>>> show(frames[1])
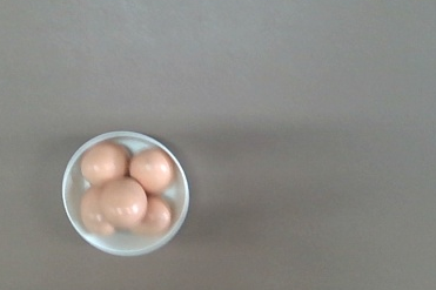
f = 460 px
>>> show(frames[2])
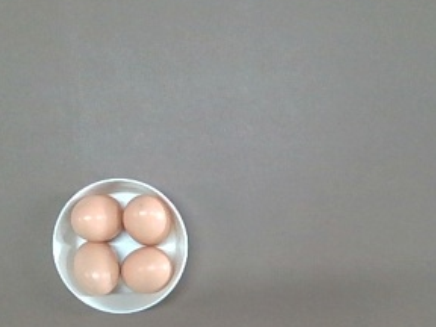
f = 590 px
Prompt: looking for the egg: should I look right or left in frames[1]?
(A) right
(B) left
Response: (B)

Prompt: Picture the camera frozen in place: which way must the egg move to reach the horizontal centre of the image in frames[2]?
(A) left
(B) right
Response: (B)

